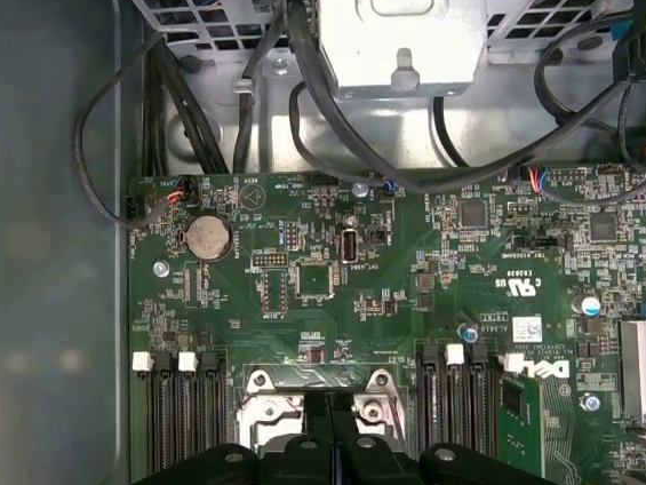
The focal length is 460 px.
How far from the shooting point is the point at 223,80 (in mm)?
231

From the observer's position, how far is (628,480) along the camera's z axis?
181 millimetres

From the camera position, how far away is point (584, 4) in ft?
0.623

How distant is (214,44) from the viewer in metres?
0.213

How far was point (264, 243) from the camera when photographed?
8.34 inches

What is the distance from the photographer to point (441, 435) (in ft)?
0.676

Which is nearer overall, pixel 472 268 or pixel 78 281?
pixel 78 281

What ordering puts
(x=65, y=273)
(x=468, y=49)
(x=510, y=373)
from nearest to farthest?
1. (x=468, y=49)
2. (x=65, y=273)
3. (x=510, y=373)

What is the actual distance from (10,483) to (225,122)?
17.2 centimetres

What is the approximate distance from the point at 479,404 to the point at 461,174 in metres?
0.103

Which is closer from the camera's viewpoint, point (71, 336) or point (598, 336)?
point (71, 336)

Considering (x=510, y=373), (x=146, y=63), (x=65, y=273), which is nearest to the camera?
(x=65, y=273)

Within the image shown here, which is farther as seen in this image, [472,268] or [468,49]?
[472,268]

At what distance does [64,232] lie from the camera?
0.166 metres

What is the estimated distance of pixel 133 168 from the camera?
0.717ft

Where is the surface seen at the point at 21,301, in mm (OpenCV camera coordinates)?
(-97, 19, 140)

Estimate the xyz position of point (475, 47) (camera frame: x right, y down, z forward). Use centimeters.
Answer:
(4.4, -5.6, 13.1)

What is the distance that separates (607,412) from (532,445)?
0.179 feet

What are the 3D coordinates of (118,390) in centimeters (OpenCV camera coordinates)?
(-9.4, 6.8, 20.3)

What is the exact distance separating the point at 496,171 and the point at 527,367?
9.0 centimetres

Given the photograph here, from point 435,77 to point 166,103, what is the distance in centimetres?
15.2

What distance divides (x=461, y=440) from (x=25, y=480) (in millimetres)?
170

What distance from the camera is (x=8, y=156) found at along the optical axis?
0.444ft
